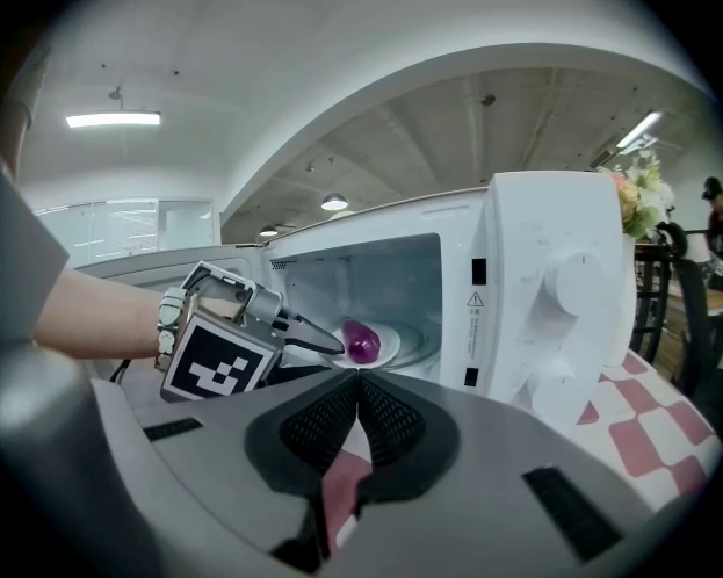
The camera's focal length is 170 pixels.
How far is point 391,153 away from point 369,433, in cm?
That's roughly 419 centimetres.
checking depth order, point 333,432 or point 427,179 nearer the camera?
I'd say point 333,432.
Identify the one closer to the camera: point 277,284 or point 228,196.
It looks like point 277,284 is nearer.
